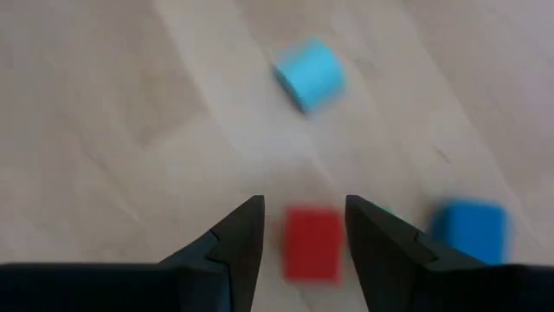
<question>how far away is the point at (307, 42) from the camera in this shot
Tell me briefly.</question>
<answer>The depth of the point at (307, 42) is 177 millimeters.</answer>
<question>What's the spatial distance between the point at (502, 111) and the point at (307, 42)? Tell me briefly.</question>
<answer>The point at (502, 111) and the point at (307, 42) sit about 129 millimeters from each other.</answer>
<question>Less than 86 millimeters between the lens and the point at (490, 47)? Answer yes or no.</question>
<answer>No.</answer>
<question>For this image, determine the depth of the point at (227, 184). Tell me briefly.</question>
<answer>The z-distance from the camera to the point at (227, 184) is 167 millimeters.</answer>
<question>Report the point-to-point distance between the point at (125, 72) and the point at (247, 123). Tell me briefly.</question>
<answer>A string stretched from the point at (125, 72) to the point at (247, 123) would measure 84 millimeters.</answer>
